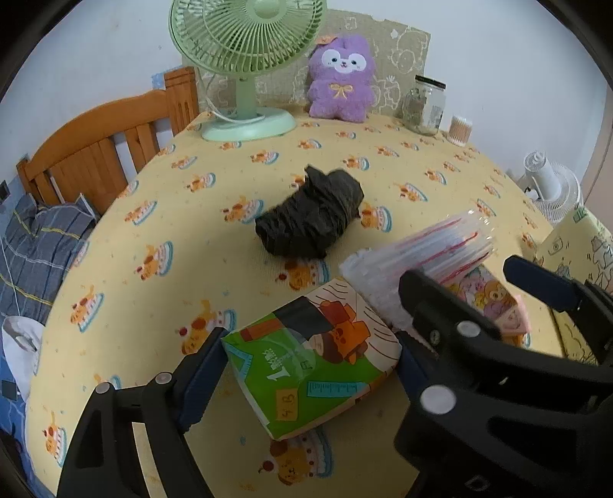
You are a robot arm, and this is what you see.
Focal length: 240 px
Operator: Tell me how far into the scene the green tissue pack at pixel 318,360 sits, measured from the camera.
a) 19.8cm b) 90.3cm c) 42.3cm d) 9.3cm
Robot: d
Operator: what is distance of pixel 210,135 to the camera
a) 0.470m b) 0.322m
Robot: b
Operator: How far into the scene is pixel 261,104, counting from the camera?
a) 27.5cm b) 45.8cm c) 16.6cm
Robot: b
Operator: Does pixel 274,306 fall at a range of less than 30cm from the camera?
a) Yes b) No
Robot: a
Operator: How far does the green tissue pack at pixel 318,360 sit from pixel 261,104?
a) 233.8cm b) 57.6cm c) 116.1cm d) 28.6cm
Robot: b
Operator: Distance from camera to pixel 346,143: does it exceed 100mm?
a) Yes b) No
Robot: a
